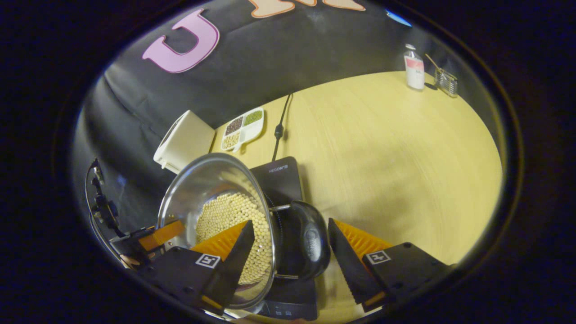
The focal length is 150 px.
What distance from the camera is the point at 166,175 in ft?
1.793

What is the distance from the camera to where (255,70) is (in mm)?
334

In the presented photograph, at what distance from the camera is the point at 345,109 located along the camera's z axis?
1.018ft

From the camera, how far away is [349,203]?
0.209 metres

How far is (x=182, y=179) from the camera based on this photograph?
231 millimetres

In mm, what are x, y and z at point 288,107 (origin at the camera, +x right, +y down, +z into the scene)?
(1, -197, 402)

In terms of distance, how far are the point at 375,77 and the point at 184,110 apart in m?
0.694

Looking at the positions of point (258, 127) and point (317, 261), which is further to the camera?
point (258, 127)

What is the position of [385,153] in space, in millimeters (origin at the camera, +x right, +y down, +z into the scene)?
(178, -26, 220)

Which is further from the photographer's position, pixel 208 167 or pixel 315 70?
pixel 315 70

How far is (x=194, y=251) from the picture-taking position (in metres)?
0.068

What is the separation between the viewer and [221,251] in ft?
0.277

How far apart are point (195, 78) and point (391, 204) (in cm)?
60.0

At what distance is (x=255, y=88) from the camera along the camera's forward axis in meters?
0.397

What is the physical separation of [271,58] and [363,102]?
0.956 feet

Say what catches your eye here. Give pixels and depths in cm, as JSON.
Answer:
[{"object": "black cooktop", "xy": [276, 175], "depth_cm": 22.1}]

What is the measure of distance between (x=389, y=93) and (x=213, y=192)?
1.684 feet

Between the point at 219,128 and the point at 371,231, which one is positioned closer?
the point at 371,231
